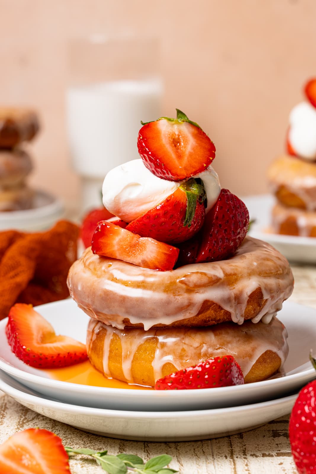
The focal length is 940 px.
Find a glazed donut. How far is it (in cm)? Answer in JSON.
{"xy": [183, 290], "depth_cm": 34.6}
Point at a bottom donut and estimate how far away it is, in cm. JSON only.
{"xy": [184, 349], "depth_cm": 35.4}
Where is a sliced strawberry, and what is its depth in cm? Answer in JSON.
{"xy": [204, 375], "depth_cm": 33.1}
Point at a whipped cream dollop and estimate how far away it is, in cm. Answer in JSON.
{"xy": [146, 189], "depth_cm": 36.3}
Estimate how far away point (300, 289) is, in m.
0.541
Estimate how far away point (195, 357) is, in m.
0.353
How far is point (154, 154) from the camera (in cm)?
35.7
